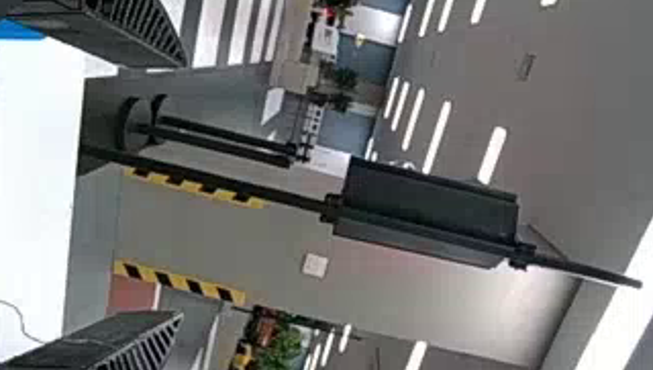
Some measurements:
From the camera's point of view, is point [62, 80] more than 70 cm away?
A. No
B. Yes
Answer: A. No
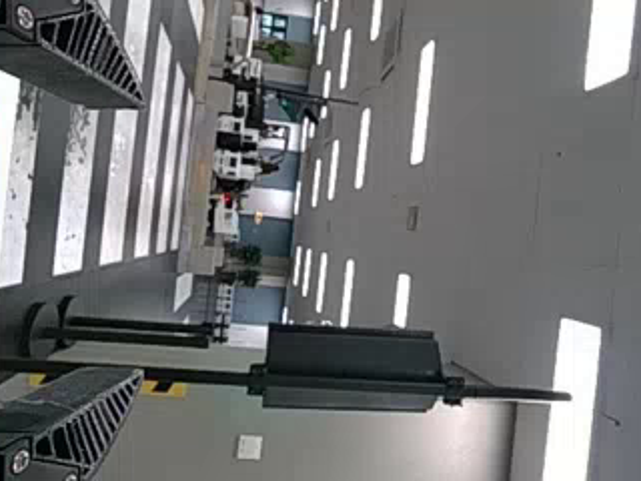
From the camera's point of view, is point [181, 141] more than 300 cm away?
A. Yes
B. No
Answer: A. Yes
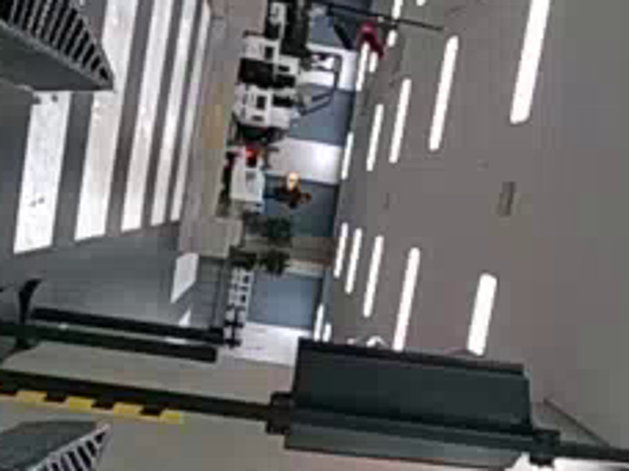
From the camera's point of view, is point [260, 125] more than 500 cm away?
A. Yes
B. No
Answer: A. Yes
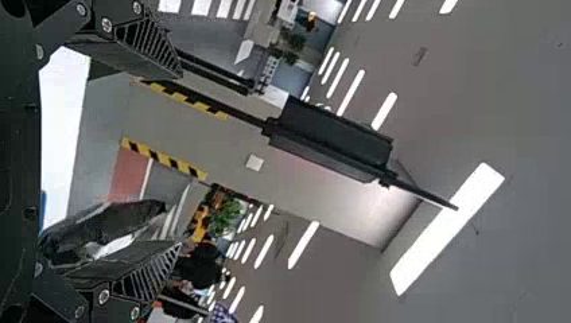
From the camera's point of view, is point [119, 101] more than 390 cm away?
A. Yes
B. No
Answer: B. No
